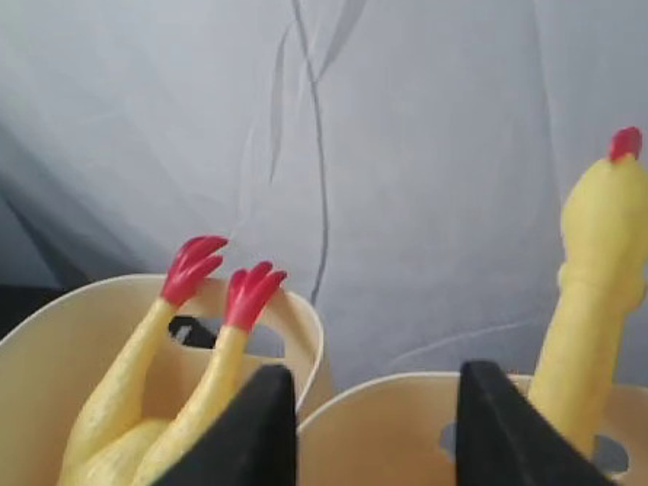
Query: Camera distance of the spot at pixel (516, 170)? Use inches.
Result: 17.3
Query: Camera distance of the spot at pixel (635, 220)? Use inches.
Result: 10.1
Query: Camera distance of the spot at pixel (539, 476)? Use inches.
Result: 3.2
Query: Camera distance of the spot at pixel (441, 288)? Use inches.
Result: 21.1
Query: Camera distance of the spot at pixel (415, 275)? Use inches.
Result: 21.2
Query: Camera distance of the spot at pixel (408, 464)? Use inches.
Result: 12.6
